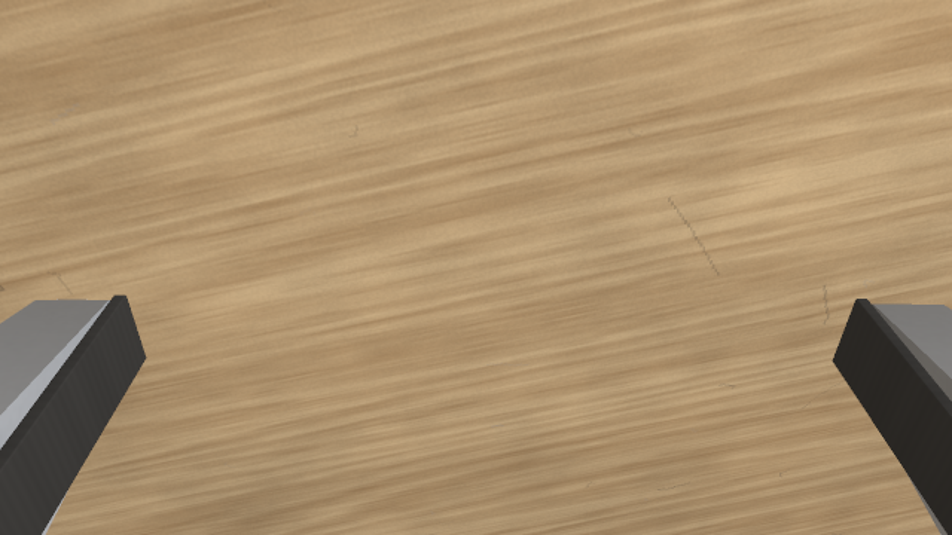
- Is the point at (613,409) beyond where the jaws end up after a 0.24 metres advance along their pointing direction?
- No
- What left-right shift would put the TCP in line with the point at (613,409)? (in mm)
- Right 44 millimetres
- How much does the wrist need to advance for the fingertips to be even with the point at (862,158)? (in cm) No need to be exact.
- Roughly 10 centimetres
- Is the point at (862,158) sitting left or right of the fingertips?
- Right
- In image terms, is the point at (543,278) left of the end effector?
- No
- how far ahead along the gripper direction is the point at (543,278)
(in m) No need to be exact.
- Roughly 0.10 metres
